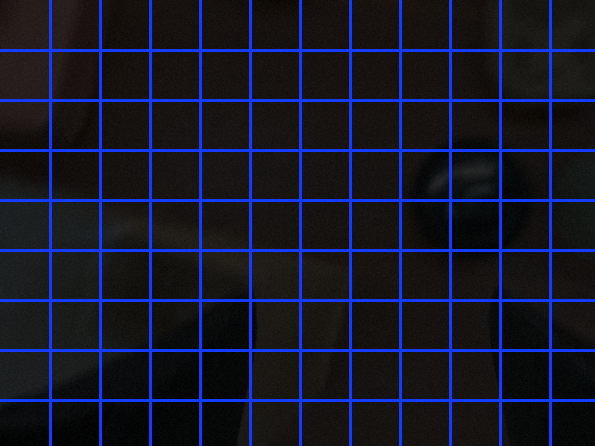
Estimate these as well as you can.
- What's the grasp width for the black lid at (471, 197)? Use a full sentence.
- The physical width of the black lid at (471, 197) comes out to 8.5 cm.
